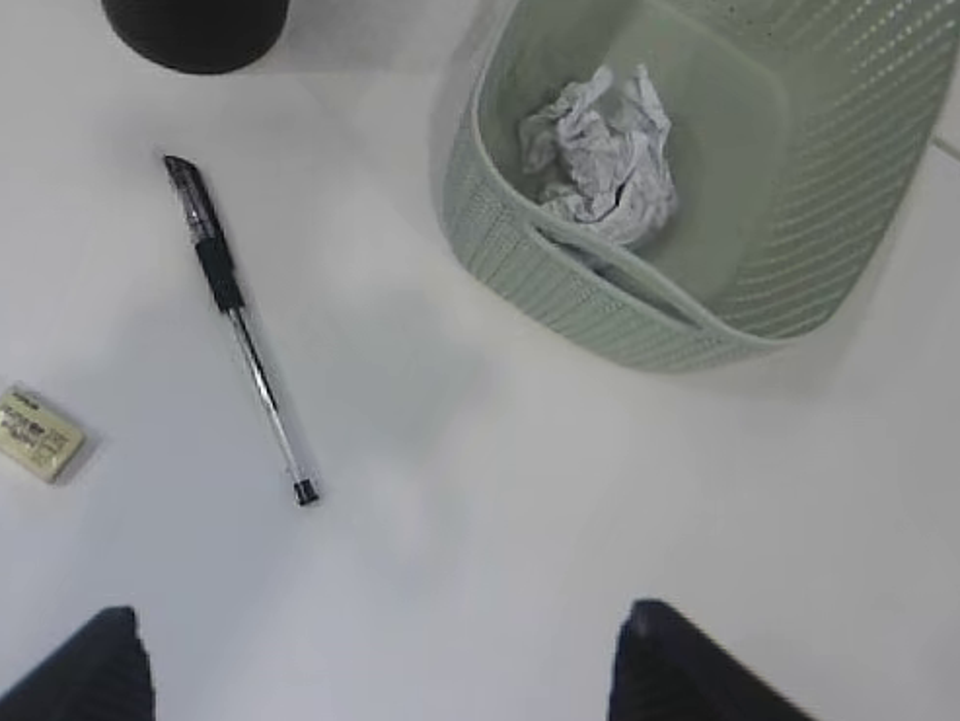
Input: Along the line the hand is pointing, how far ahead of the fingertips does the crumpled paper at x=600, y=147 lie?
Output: 30 centimeters
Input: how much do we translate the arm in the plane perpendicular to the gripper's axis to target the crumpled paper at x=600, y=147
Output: right by 9 centimeters, then up by 2 centimeters
